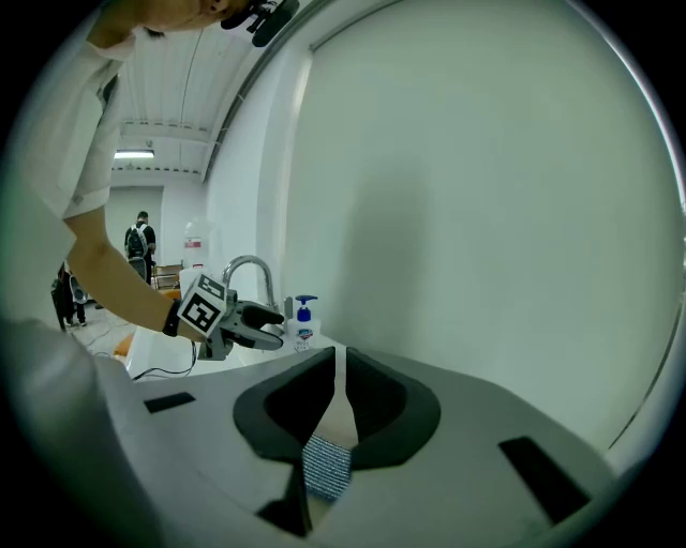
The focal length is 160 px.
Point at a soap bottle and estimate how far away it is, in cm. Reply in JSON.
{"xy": [303, 328], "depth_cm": 34.0}
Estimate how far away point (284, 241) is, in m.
0.73
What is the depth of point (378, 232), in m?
0.43
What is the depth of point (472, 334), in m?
0.29
